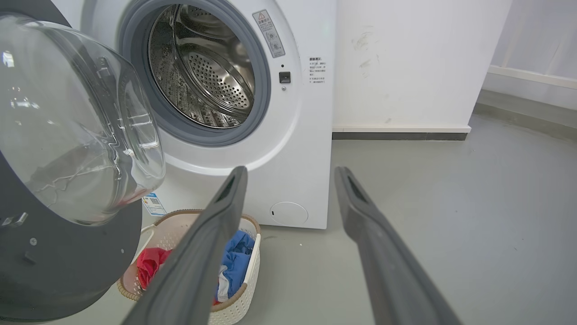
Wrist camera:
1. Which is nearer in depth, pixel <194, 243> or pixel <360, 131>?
Pixel <194, 243>
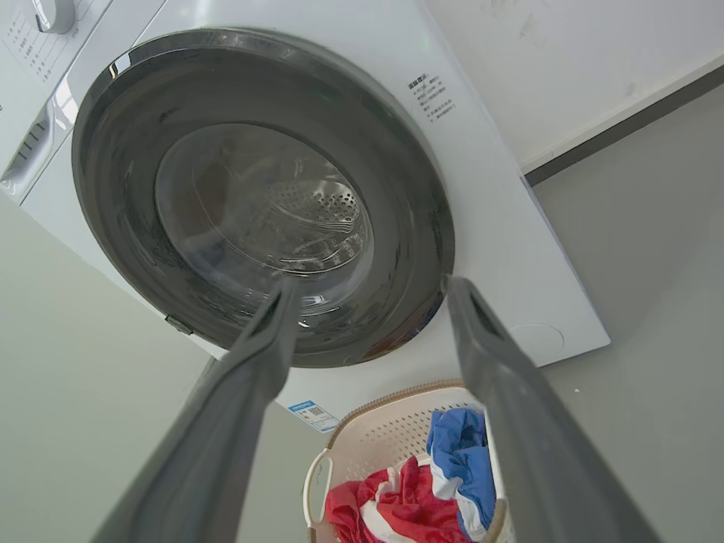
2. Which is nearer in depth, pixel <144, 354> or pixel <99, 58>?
Pixel <99, 58>
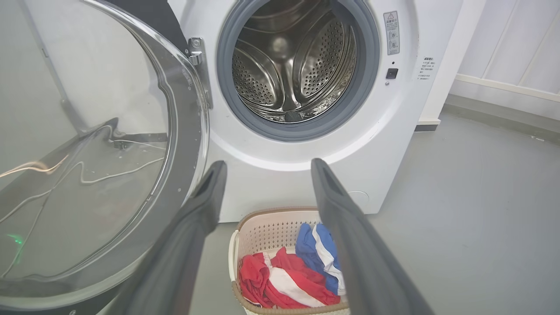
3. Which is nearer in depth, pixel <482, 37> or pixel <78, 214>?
Pixel <78, 214>
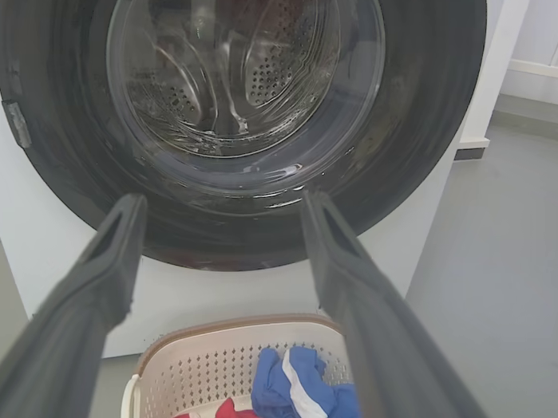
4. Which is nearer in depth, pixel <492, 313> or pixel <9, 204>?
Pixel <9, 204>
